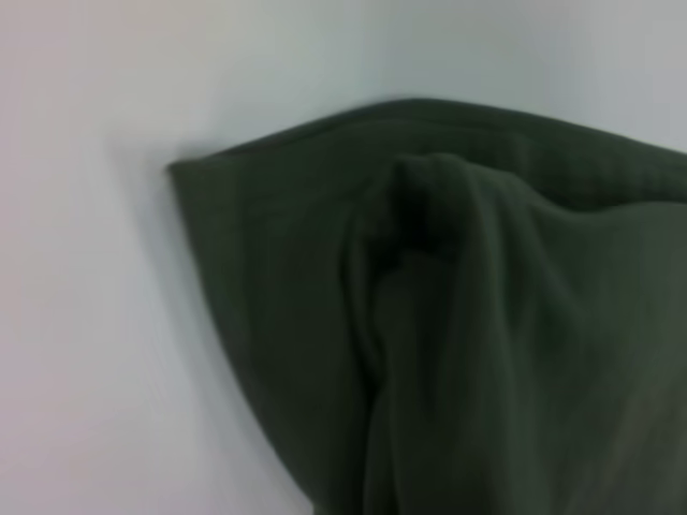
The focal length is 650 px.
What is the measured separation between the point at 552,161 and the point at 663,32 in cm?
11.1

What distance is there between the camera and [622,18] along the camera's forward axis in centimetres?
28.8

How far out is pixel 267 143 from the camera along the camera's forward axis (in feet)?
0.65

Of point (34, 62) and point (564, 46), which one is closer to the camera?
point (34, 62)

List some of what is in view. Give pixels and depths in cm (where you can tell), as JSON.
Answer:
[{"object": "shirt", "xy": [463, 343]}, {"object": "tabletop", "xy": [97, 323], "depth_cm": 17.0}]

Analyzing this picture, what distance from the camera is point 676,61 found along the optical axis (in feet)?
1.01

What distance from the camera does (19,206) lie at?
163 mm

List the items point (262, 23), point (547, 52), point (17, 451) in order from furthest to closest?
point (547, 52) → point (262, 23) → point (17, 451)

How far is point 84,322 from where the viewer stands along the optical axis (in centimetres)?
16.9

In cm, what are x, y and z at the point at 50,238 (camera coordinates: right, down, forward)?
(-7.2, -0.6, 16.6)

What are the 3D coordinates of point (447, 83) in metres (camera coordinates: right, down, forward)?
(0.040, -0.064, 0.237)

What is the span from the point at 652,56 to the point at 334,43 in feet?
0.55

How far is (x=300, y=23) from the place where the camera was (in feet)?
0.68

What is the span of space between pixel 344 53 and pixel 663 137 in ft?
0.56

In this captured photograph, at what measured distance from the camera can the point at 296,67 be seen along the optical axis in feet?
0.68

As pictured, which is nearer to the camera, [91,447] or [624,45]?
[91,447]

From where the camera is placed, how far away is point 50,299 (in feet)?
0.54

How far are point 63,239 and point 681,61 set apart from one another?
284 millimetres
